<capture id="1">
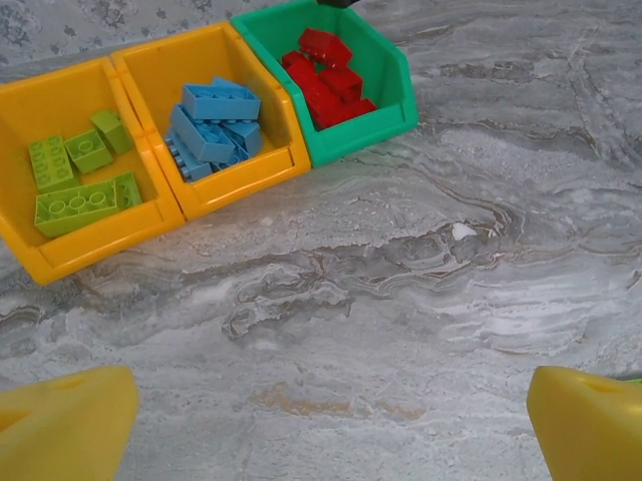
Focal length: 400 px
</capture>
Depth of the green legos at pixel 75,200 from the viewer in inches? 13 inches.
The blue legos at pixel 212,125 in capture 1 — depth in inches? 14 inches.
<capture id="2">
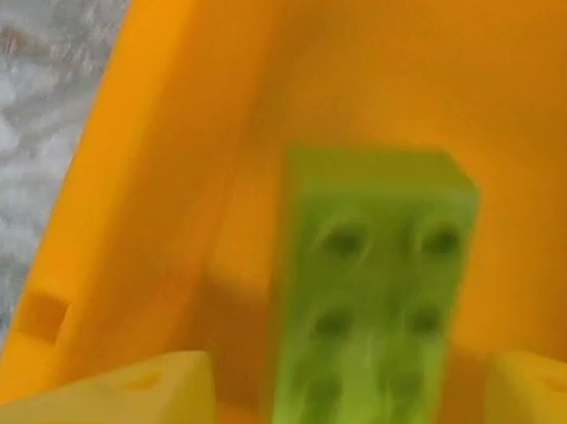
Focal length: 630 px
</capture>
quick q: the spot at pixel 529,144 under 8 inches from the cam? Yes.
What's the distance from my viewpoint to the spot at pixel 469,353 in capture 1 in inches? 12 inches.
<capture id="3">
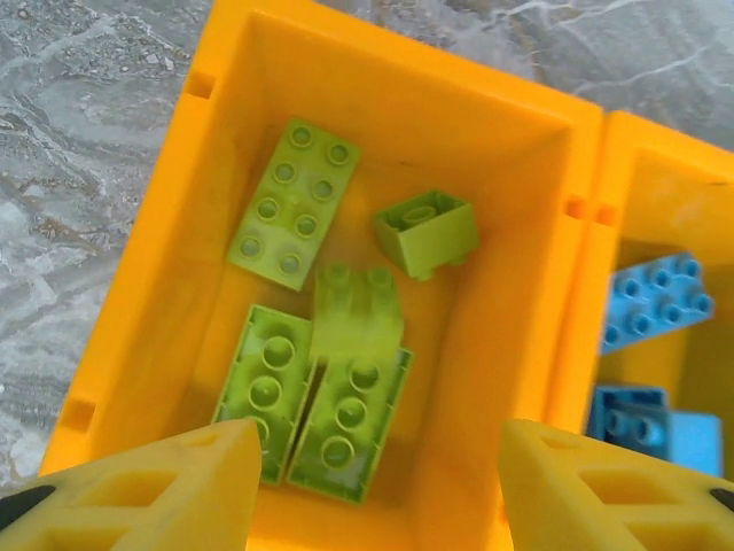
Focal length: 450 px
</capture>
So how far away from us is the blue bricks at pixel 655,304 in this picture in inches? 8 inches.
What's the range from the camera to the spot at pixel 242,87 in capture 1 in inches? 15 inches.
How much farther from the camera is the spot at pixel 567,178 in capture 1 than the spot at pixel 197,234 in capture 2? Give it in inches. 10 inches.
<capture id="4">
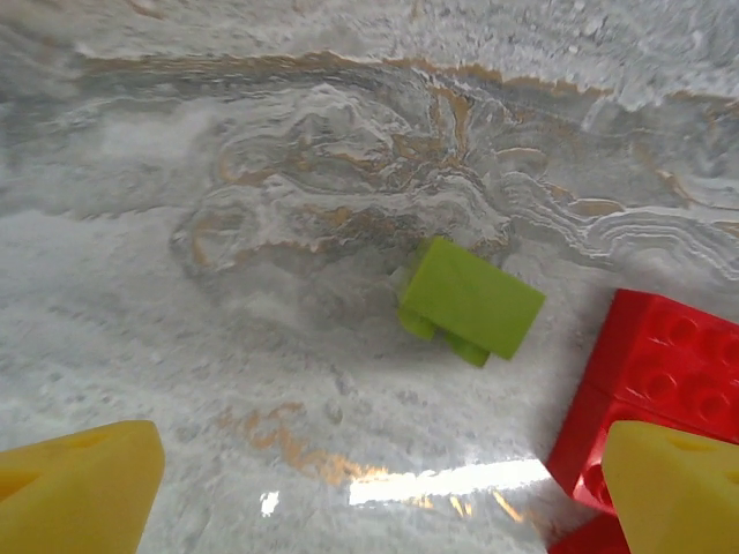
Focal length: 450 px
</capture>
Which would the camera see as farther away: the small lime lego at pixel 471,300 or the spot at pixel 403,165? The spot at pixel 403,165.
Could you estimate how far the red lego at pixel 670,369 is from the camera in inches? 5 inches.
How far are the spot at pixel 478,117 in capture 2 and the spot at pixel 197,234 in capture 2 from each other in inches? 3 inches.
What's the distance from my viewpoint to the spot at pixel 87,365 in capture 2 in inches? 4 inches.
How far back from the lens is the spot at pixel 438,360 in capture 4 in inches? 6 inches.
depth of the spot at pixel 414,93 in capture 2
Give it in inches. 6 inches.
